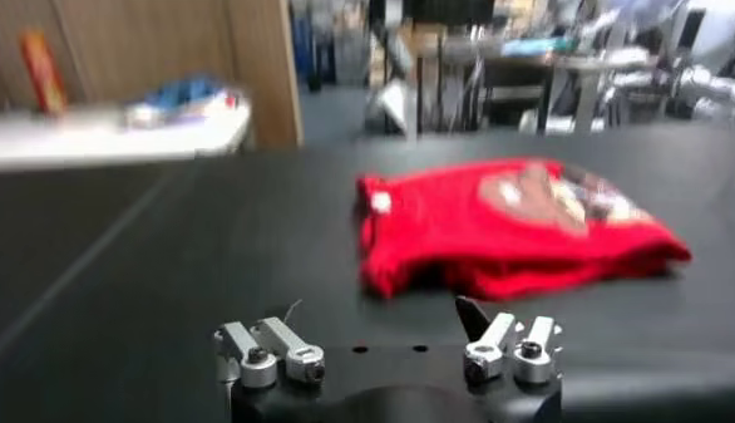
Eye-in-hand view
Q1. What's the distance to the spot at (326,3) from the camera position? Tell me briefly.
A1. It's roughly 6.50 meters from the lens.

Q2. What's the distance to the spot at (359,280) from the camera position? Tell me briefly.
A2. It's roughly 0.37 meters from the lens.

Q3. What's the distance to the spot at (72,58) from the camera position? Tell me briefly.
A3. It's roughly 1.27 meters from the lens.

Q4. What's the distance to the spot at (361,48) from the camera position? Tell me briefly.
A4. It's roughly 5.97 meters from the lens.

